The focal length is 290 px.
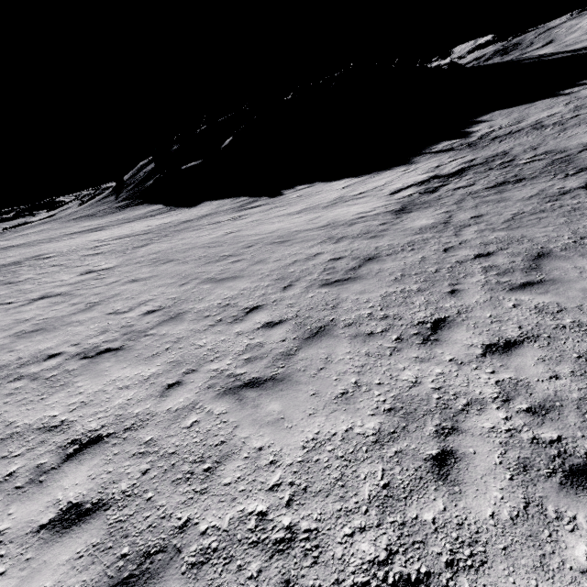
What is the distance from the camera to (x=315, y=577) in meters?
2.35

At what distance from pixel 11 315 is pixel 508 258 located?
1590 centimetres

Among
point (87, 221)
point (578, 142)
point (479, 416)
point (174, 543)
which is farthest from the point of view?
point (87, 221)

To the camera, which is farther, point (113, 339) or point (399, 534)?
point (113, 339)

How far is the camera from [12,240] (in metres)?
40.3

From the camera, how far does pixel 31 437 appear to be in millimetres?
4430

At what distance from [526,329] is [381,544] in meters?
4.13

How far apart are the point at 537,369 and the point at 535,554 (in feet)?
8.20

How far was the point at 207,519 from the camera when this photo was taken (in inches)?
114

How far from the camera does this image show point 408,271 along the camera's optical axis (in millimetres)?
7703

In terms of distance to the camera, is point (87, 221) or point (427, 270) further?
point (87, 221)

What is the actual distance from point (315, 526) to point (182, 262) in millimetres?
12040

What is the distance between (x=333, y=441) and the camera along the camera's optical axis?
349 centimetres

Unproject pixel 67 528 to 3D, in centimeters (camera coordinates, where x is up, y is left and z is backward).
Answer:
(-245, 235, -305)

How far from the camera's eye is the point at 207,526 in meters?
2.85

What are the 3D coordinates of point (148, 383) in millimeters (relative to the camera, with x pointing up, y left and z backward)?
(-1596, 2567, -5184)

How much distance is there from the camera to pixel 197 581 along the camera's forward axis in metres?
2.45

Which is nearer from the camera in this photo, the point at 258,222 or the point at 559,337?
the point at 559,337

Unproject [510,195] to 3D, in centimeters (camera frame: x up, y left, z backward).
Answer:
(412, -914, -1237)

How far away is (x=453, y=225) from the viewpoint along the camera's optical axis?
10.6 metres

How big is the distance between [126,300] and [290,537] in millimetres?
9234

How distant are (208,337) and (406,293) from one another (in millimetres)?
4547

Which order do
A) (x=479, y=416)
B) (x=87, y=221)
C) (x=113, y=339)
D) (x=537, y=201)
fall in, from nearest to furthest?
(x=479, y=416) → (x=113, y=339) → (x=537, y=201) → (x=87, y=221)
